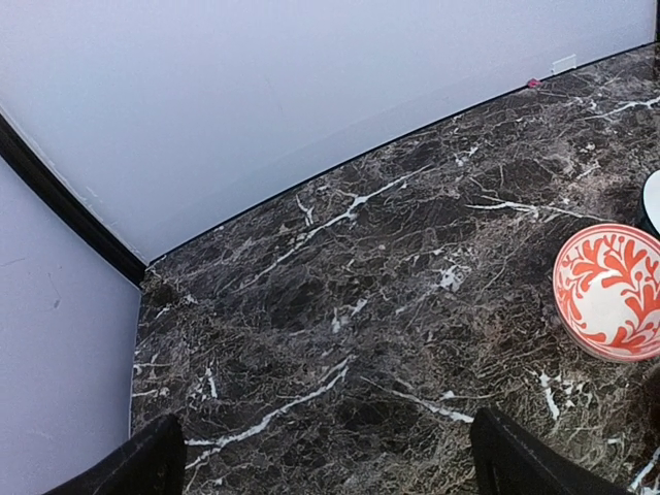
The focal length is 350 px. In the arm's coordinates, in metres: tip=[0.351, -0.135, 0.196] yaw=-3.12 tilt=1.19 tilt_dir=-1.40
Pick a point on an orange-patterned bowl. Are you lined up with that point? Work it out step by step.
Orange-patterned bowl: at (605, 275)
Spot straight below the gripper: (414, 480)
Offset right in the picture ≈ 0.193 m
Offset up in the picture ≈ 0.118 m
Picture right, in the arm's axes = (cos(yaw), sin(yaw)) = (cos(-3.12), sin(-3.12)) = (-1.000, -0.022)
Picture up, in the arm's axes = (-sin(yaw), cos(yaw)) = (0.022, -1.000)
Move = offset right × picture right + offset up × picture up = 0.193 × (-1.000, -0.022) + 0.118 × (0.022, -1.000) = (-0.190, -0.122) m
Target = tip + move = (0.351, -0.135) + (-0.190, -0.122) = (0.161, -0.257) m
Distance to move = √((-0.190)² + (-0.122)²) = 0.226 m
Lined up (within 0.02 m)? 0.226 ≥ 0.02, so no
